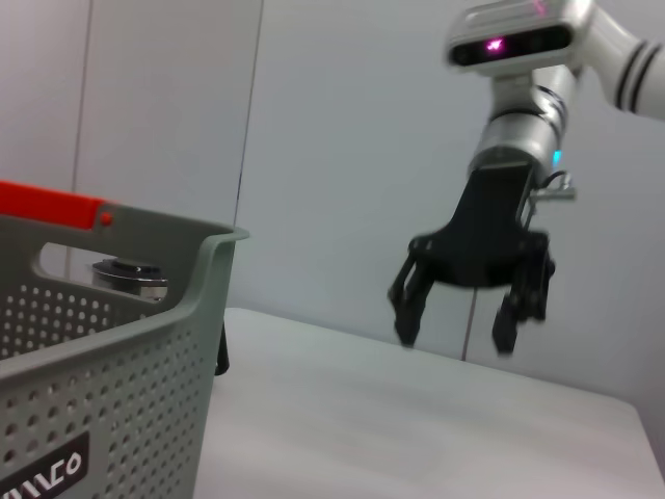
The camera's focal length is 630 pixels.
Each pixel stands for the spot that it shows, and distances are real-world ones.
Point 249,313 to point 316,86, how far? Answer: 35.8 cm
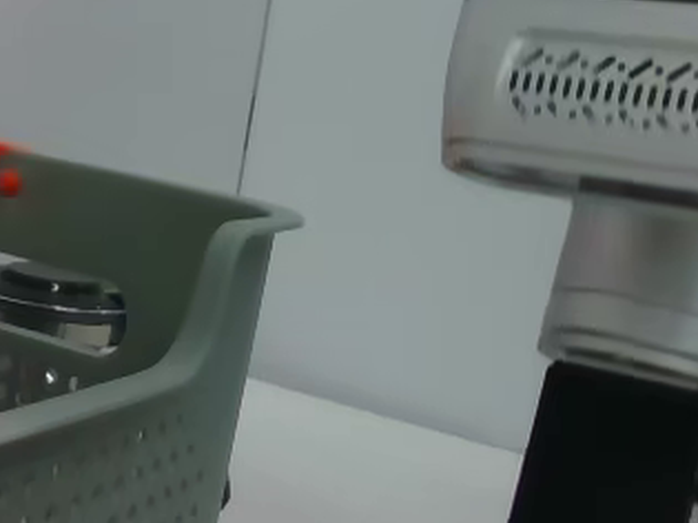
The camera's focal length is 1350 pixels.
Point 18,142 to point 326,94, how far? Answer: 31.1 cm
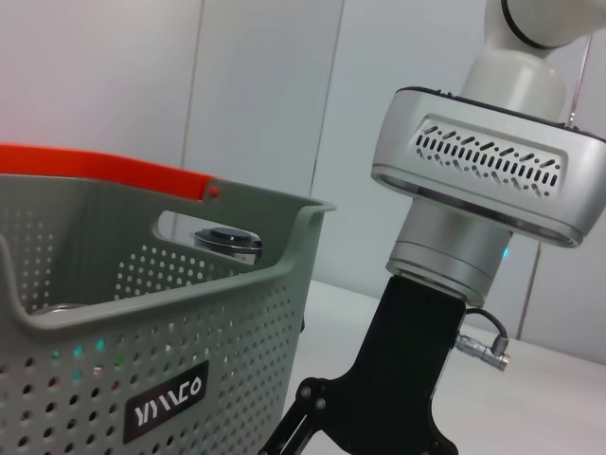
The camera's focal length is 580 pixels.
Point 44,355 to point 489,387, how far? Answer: 55.6 cm
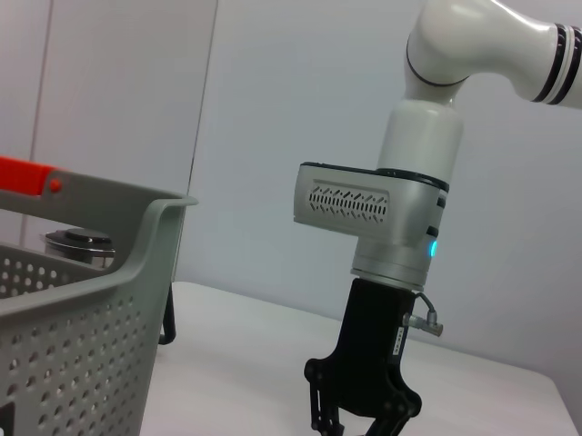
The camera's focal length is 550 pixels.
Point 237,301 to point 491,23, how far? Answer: 57.3 cm
